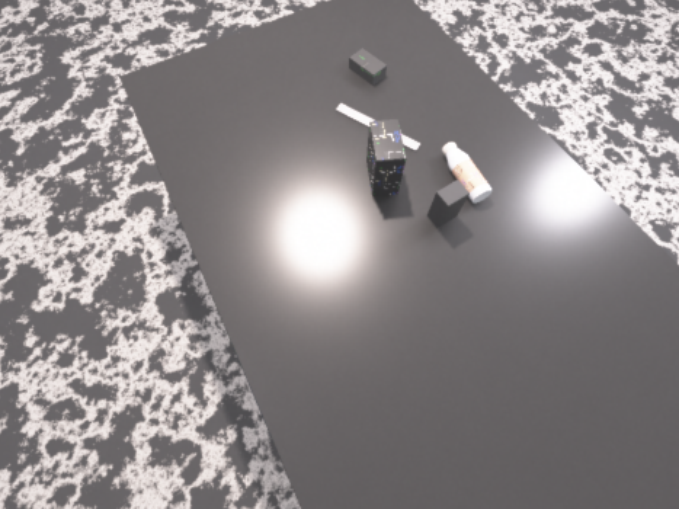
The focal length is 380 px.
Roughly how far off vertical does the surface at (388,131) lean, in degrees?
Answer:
90 deg
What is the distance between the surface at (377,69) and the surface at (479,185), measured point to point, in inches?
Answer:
15.3in
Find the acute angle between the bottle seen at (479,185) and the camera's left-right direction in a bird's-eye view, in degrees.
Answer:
66 deg
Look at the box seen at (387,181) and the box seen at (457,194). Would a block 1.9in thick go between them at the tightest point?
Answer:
Yes
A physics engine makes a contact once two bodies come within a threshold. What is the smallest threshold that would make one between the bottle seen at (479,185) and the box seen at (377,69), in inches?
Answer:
10.1in
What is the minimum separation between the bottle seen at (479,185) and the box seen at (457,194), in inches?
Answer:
1.6in
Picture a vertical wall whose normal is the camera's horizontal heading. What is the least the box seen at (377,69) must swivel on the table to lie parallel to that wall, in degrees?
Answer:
46 deg
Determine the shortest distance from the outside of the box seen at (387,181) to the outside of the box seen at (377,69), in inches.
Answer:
8.8in
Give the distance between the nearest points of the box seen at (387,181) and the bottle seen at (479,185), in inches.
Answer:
4.4in
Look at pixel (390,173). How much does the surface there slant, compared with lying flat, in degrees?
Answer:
90 deg
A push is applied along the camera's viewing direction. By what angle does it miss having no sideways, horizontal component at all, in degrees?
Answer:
22 deg
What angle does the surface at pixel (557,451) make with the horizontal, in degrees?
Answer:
0 deg
